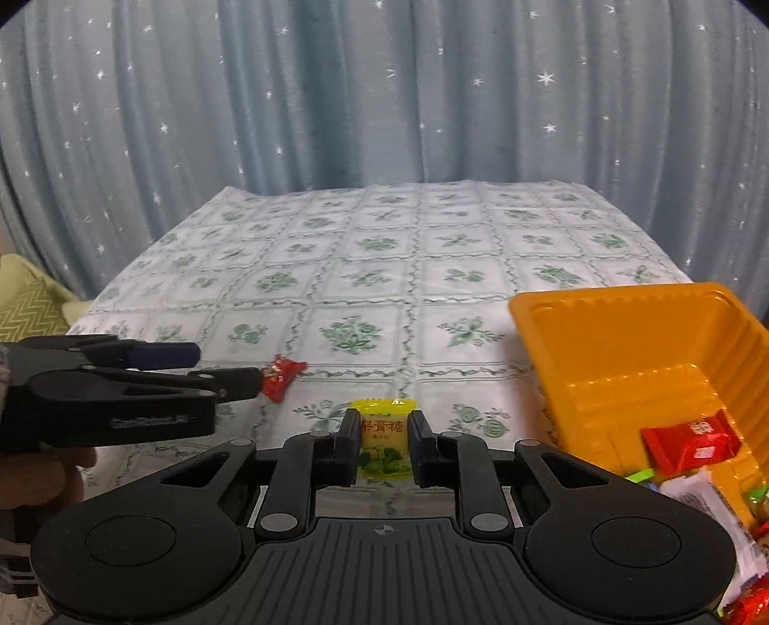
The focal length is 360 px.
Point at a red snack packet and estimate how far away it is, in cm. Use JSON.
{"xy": [284, 369], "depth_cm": 26.7}
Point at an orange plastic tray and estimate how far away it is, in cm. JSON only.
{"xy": [623, 359], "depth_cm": 22.6}
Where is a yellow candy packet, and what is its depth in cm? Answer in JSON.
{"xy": [383, 458], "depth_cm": 13.0}
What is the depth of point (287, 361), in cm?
27.1
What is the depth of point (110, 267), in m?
0.911
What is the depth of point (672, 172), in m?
0.571
